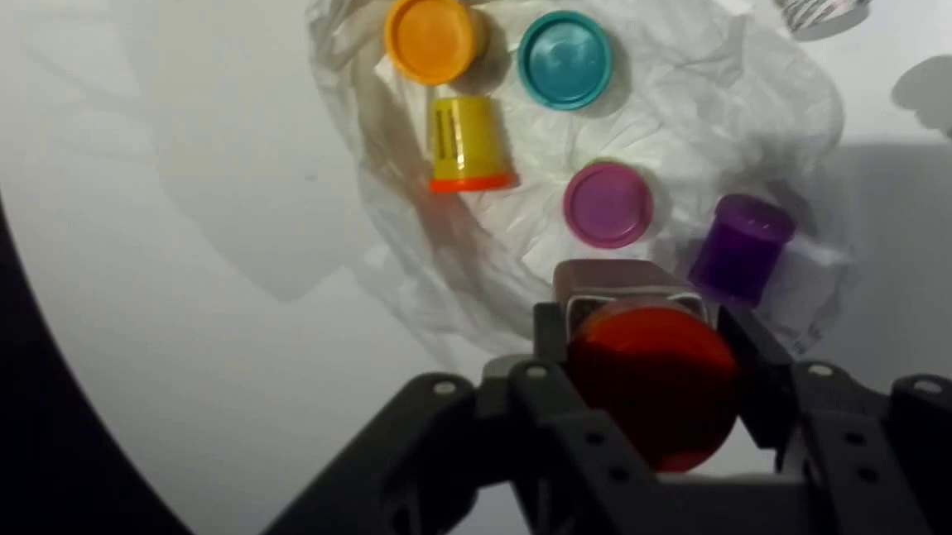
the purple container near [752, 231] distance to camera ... 34 cm
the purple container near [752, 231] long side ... 7 cm
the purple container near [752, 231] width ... 4 cm
